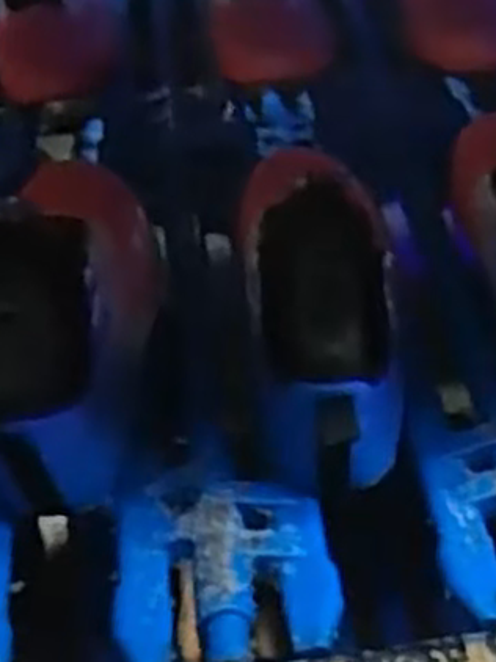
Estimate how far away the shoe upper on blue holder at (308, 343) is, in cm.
52.9
